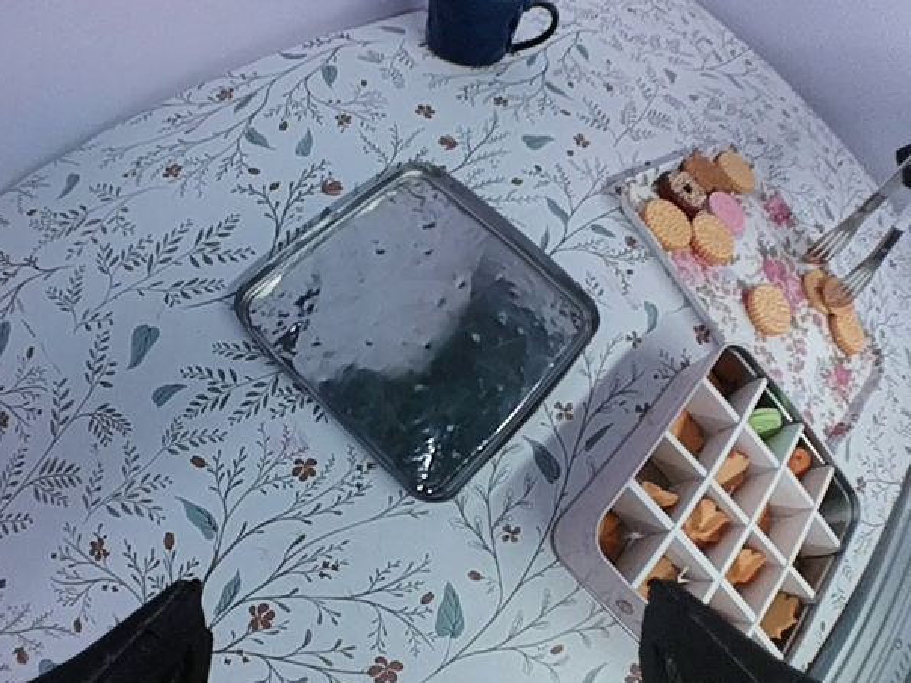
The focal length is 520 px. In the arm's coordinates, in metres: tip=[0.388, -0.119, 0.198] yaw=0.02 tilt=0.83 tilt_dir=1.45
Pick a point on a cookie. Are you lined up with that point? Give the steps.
Cookie: pixel (663, 218)
Where the gripper would land if it went straight down: (371, 571)
Gap right in the image ≈ 0.228 m
Gap up in the image ≈ 0.260 m
Image right, in the arm's axes = (cos(yaw), sin(yaw)) = (cos(0.02), sin(0.02)) = (1.000, 0.020)
Image up, in the arm's axes = (-sin(yaw), cos(yaw)) = (-0.020, 1.000)
Move = gap right × image right + gap up × image up = 0.228 × (1.000, 0.020) + 0.260 × (-0.020, 1.000) = (0.223, 0.265) m
New position = tip + move = (0.388, -0.119) + (0.223, 0.265) = (0.611, 0.146) m
Distance to move = √(0.223² + 0.265²) = 0.346 m
Lined up (within 0.02 m)? 0.346 ≥ 0.02, so no
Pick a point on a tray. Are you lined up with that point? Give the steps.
Tray: pixel (812, 506)
Where the gripper would land if it went straight down: (371, 571)
Gap right in the image ≈ 0.292 m
Gap up in the image ≈ 0.018 m
Image right, in the arm's axes = (cos(yaw), sin(yaw)) = (cos(0.02), sin(0.02)) = (1.000, 0.020)
Image up, in the arm's axes = (-sin(yaw), cos(yaw)) = (-0.020, 1.000)
Move = gap right × image right + gap up × image up = 0.292 × (1.000, 0.020) + 0.018 × (-0.020, 1.000) = (0.292, 0.024) m
New position = tip + move = (0.388, -0.119) + (0.292, 0.024) = (0.680, -0.095) m
Distance to move = √(0.292² + 0.024²) = 0.293 m
Lined up (within 0.02 m)? 0.293 ≥ 0.02, so no
